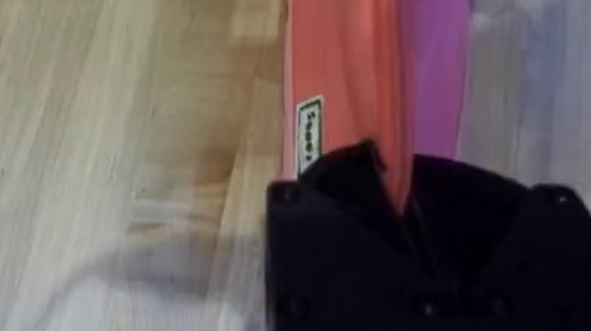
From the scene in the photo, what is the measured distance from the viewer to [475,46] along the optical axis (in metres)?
0.30

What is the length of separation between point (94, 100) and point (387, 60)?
168 mm

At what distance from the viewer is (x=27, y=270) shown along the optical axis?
264 mm

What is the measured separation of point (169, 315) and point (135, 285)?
0.02 meters

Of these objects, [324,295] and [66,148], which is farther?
[66,148]

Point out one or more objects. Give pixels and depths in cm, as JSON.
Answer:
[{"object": "bag", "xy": [351, 5], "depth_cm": 20.2}]

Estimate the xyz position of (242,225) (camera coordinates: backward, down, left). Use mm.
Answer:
(-273, 30, 27)

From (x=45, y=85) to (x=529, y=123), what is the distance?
0.26 m

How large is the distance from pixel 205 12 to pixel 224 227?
4.72 inches

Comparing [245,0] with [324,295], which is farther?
[245,0]

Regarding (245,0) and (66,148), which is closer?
(66,148)

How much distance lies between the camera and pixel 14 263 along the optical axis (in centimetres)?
26.5

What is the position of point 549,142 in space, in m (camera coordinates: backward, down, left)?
(-0.287, -0.012, -0.129)

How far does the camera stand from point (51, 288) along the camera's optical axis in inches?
10.35

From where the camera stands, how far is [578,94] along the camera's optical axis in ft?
0.96

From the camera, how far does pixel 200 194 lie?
0.28 meters

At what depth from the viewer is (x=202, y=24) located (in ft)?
0.97

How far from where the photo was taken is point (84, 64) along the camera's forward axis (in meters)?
0.29
